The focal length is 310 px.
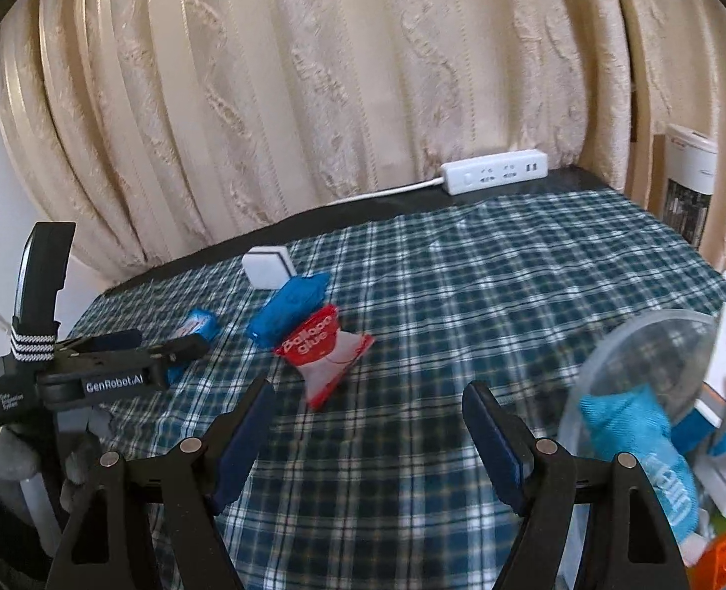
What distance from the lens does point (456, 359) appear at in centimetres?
21.5

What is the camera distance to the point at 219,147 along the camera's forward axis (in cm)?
42.8

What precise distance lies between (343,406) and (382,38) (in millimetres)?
459

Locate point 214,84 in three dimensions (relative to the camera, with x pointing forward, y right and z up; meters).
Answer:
(0.356, -0.233, 0.329)

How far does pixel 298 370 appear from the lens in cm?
25.0

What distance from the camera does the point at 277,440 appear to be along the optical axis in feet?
0.66

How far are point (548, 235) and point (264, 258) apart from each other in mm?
324

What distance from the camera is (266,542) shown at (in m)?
0.14

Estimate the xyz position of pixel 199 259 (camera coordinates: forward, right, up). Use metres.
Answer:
(0.529, -0.314, 0.070)

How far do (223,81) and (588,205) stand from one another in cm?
56.3

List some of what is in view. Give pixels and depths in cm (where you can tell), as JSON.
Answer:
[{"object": "white power strip", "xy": [494, 170], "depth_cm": 42.2}, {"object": "cream curtain", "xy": [317, 87], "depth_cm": 36.5}, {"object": "clear plastic container", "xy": [631, 342]}]

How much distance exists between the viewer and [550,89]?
1.117 ft

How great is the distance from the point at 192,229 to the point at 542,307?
22.61 inches

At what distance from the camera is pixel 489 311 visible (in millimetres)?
242

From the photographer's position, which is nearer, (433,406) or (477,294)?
(433,406)

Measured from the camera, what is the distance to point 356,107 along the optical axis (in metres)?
0.40

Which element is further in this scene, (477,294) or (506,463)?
(477,294)

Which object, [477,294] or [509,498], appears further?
[477,294]
